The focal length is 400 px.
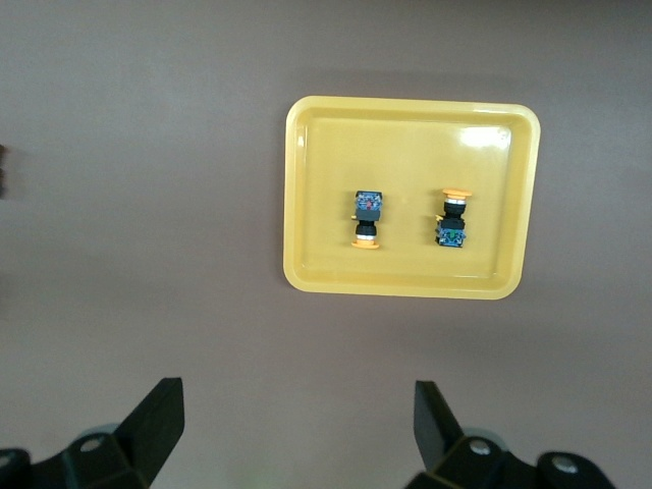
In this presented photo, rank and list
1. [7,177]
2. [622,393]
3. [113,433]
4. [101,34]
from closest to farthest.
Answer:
[113,433] → [101,34] → [7,177] → [622,393]

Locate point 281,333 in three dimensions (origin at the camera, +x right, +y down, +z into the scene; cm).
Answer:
(-7.1, 13.3, 59.8)

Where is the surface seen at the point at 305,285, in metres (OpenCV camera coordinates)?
(-0.033, 0.056, 0.561)

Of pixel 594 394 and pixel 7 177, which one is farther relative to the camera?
pixel 594 394

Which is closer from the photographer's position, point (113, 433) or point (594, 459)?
point (113, 433)

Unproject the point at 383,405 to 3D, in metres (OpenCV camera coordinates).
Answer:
(0.086, 0.251, 0.616)

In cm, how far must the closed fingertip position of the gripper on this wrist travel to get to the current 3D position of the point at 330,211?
41.7

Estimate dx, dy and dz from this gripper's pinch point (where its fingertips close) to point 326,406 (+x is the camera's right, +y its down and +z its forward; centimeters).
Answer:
(0.7, 19.3, 45.5)

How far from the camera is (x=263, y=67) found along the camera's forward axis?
0.530 meters

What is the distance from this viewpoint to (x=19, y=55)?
0.534m

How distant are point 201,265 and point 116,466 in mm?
502

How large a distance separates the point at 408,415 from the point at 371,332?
0.150 metres

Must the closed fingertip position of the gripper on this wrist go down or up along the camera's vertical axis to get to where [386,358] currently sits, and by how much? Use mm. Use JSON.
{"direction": "down", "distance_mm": 111}

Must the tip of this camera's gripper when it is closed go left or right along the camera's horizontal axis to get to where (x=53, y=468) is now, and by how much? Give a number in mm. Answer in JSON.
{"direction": "left", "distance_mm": 62}

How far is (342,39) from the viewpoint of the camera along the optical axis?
521 mm

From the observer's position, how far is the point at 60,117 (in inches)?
21.56

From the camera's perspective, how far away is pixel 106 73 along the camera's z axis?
53.6cm

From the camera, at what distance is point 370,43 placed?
1.711ft

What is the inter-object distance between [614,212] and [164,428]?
2.082 feet

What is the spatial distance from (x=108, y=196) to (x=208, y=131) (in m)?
0.175

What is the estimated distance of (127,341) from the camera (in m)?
0.607

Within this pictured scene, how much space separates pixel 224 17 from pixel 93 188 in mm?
303

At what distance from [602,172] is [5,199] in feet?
2.802

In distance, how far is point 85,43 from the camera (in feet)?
1.736

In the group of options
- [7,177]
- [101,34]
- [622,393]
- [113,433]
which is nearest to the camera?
[113,433]

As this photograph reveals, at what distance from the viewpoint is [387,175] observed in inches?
21.83

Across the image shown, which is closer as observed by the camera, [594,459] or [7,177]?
[7,177]
